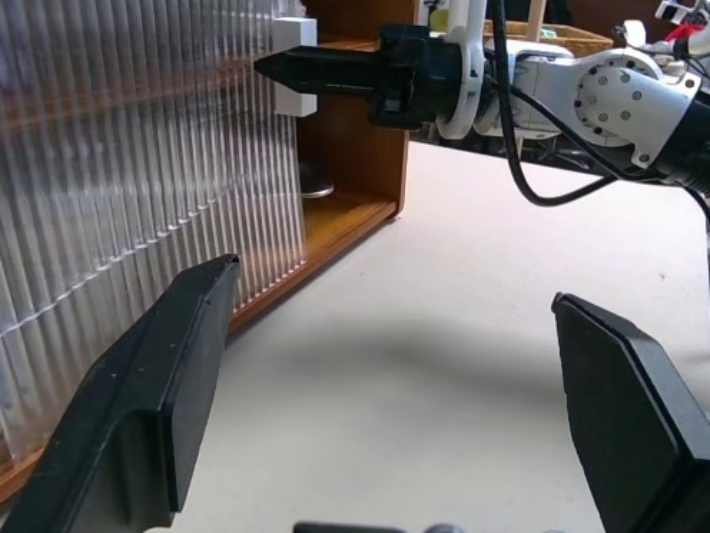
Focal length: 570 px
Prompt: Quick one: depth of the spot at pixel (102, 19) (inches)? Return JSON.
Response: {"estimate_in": 9}

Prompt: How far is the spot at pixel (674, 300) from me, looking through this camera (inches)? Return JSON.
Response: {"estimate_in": 16}

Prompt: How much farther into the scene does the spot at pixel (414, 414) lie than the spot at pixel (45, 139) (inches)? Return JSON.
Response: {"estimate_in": 4}

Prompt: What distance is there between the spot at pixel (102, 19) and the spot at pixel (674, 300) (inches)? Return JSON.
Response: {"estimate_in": 16}

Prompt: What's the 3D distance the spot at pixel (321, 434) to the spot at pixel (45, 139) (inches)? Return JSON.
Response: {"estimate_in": 7}

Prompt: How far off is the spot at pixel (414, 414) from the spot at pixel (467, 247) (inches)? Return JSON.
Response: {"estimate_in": 8}

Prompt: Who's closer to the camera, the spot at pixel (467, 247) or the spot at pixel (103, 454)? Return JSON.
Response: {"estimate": "spot at pixel (103, 454)"}

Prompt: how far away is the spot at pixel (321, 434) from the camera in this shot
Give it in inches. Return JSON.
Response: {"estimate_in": 11}

